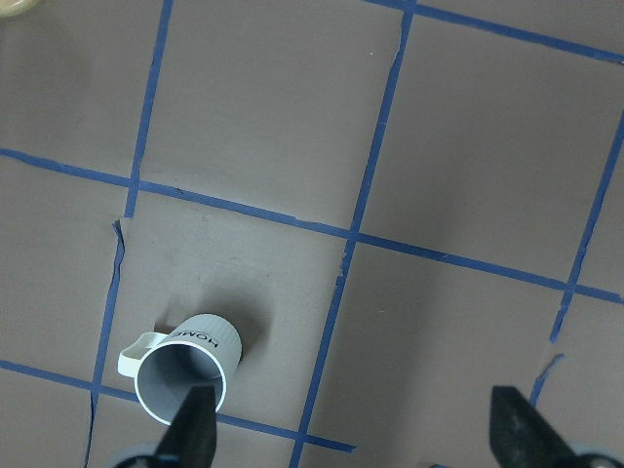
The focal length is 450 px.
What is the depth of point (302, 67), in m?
0.472
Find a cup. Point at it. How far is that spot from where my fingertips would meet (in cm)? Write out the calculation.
Where the fingertips would meet: pixel (349, 398), depth ≈ 16.0 cm
Cup: pixel (185, 370), depth ≈ 50.4 cm
Ahead = object depth - fingertip depth = 50.4 - 16.0 = 34.4 cm
Right of the fingertips ≈ -15.6 cm
Down from the fingertips ≈ 9.2 cm
Straight-line distance = √(ahead² + right² + down²) = √(34.4² + (-15.6)² + 9.2²) = 38.9 cm
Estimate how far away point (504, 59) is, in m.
0.466
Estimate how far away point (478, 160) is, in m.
0.478
